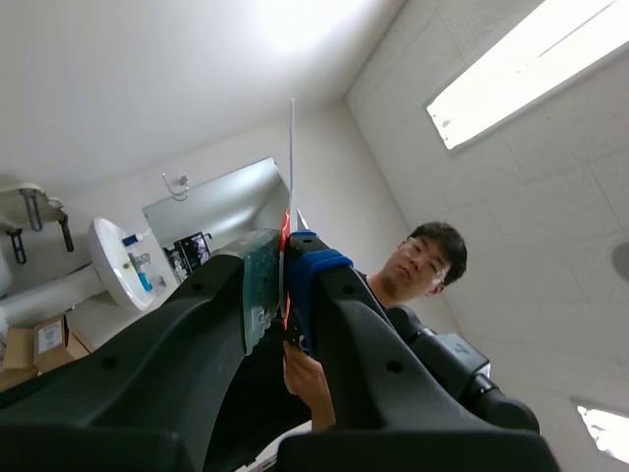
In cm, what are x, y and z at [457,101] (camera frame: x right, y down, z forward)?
(63.3, -60.9, 176.9)

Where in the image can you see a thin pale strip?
[291,168]

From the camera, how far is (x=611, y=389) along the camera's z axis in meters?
1.746

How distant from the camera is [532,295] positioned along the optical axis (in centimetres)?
190.5

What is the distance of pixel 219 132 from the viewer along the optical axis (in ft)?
7.278

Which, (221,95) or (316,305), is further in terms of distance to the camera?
(221,95)

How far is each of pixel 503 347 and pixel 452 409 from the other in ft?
8.403

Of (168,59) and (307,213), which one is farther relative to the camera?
(307,213)

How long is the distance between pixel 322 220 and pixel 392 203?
0.505m

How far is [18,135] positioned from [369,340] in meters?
1.838

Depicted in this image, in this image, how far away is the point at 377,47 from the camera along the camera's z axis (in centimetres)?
206.6

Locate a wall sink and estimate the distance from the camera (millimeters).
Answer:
[120, 258], 2059 millimeters

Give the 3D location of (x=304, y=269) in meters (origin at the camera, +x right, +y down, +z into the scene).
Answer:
(-0.004, 0.010, 0.101)

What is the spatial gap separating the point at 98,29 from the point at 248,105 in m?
0.950

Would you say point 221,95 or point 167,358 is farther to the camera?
point 221,95

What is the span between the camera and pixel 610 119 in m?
1.256

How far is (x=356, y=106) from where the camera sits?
2480 mm

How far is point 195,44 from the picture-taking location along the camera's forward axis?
1.414 metres

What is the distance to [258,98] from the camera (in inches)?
80.28

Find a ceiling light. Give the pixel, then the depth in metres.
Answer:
(520, 68), 1.439 metres
